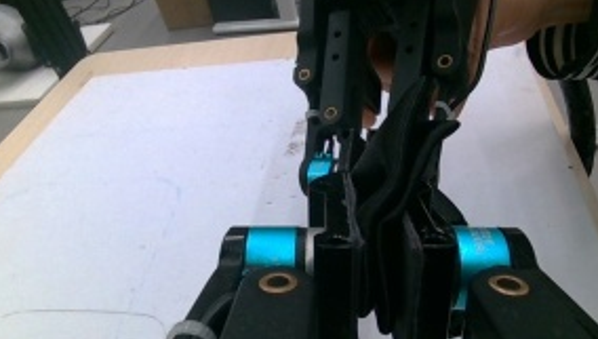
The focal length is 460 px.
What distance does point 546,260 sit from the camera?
271mm

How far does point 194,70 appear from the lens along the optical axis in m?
0.546

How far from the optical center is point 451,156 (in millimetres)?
355

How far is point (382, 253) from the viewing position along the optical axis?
0.308 ft

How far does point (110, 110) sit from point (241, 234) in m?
0.477

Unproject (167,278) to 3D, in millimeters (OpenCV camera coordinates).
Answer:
(-91, 76, 319)

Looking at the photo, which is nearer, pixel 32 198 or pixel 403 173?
pixel 403 173

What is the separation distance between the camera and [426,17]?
0.165 m

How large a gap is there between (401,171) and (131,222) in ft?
1.043

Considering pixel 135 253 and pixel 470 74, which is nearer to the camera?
pixel 470 74

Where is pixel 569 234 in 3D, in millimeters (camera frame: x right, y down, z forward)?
(173, 42, 281)

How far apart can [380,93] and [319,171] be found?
2.30 inches

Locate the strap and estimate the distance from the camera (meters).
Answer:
(407, 158), 0.097 meters

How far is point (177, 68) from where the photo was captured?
57.9 centimetres

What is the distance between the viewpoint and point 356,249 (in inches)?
3.19

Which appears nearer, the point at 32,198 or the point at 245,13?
the point at 32,198

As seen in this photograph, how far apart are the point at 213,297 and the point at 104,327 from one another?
0.265m

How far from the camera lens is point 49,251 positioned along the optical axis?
0.363 metres
